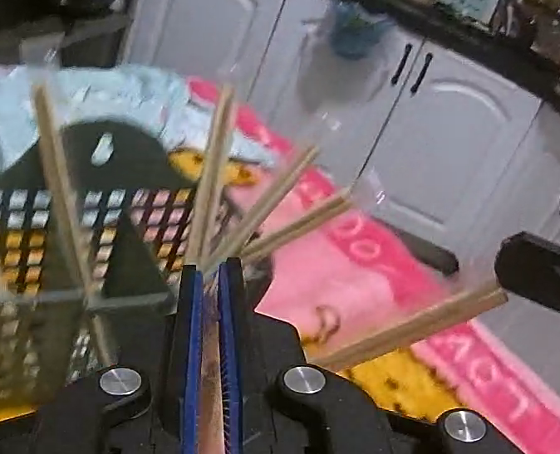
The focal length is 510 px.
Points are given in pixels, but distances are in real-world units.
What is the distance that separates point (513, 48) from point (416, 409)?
1.634m

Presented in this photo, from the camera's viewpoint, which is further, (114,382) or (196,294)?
(196,294)

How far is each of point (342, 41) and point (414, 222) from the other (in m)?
0.640

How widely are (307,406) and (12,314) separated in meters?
0.186

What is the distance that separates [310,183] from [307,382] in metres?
0.572

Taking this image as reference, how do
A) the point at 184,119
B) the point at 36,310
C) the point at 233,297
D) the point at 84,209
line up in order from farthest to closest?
the point at 184,119, the point at 84,209, the point at 36,310, the point at 233,297

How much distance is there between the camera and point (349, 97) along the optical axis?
146.1 cm

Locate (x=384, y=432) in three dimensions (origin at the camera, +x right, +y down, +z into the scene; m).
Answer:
(0.017, 0.032, 0.073)

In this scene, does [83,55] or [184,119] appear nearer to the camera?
[184,119]

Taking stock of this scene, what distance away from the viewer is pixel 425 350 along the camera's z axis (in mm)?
474

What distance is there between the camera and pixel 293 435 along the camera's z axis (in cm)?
7.6

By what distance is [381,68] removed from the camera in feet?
4.580

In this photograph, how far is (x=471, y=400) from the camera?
439 mm

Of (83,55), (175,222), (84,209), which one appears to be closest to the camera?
(84,209)

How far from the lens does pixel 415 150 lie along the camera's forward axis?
4.949 ft

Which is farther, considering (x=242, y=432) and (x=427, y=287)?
(x=427, y=287)

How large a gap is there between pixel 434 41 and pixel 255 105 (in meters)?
0.574

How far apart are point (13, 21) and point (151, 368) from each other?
49.01 inches

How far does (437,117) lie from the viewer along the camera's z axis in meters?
1.438

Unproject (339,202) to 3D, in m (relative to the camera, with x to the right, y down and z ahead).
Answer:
(0.032, -0.013, 0.273)

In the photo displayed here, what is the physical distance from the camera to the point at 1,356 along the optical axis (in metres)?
0.230

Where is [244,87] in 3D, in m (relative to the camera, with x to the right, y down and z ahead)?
(-0.102, -0.419, 1.504)

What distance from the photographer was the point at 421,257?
1692 mm
